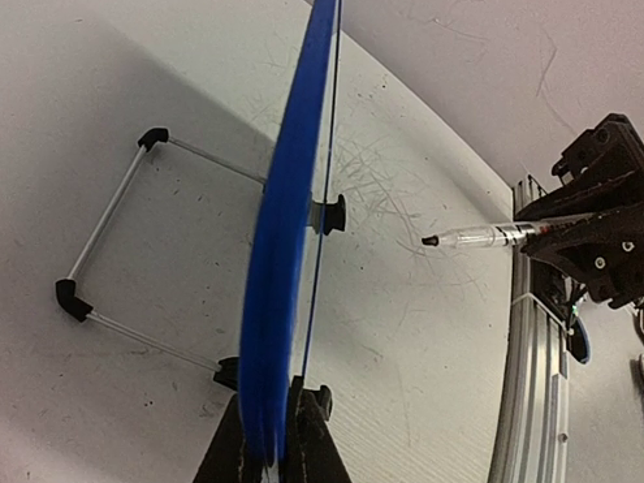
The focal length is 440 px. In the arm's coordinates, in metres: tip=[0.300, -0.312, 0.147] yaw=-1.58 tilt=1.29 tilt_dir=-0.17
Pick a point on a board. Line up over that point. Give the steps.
Board: at (293, 203)
Where the gripper would land: (132, 469)
Gap right in the picture ~ -0.027 m (as if seen from straight overhead; perspective puts the point's pixel right of the landing spot)
Gap up in the picture ~ 0.009 m
Picture right, in the arm's axes = (cos(yaw), sin(yaw)) = (cos(-1.58), sin(-1.58)) = (-0.009, -1.000)
Picture up, in the arm's axes = (-sin(yaw), cos(yaw)) = (1.000, -0.009)
Move = gap right * picture right + gap up * picture up = -0.027 * (-0.009, -1.000) + 0.009 * (1.000, -0.009) = (0.009, 0.027) m
Target = tip + move = (0.300, -0.312) + (0.009, 0.027) = (0.309, -0.285) m
Length of the move = sqrt(0.009**2 + 0.027**2) = 0.028 m
Lined up already (within 0.02 m)? 0.028 >= 0.02, so no
